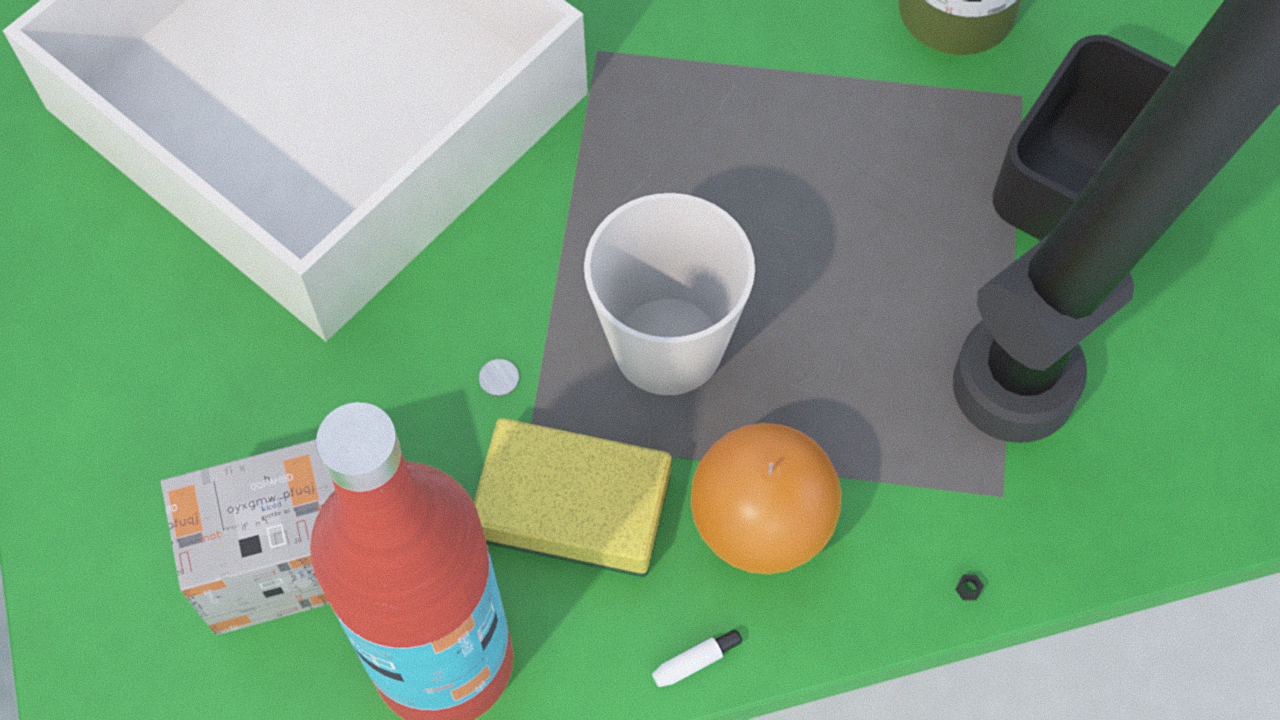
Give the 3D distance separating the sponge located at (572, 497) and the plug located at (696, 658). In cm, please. 10.9 cm
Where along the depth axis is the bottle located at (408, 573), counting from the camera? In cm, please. 73.1 cm
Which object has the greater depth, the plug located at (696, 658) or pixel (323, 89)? pixel (323, 89)
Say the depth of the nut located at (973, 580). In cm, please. 94.5 cm
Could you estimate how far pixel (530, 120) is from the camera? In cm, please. 105.0 cm
